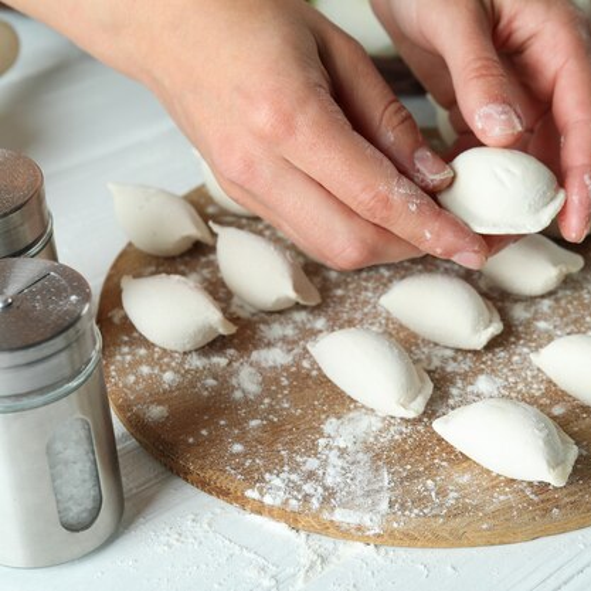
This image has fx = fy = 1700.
<question>Work out how long the dough near (x=510, y=440) is.</question>
<answer>I'd say 5.7 cm.</answer>
<question>What would you say the width of the dough near (x=510, y=440) is?</question>
<answer>Best guess: 3.0 cm.</answer>
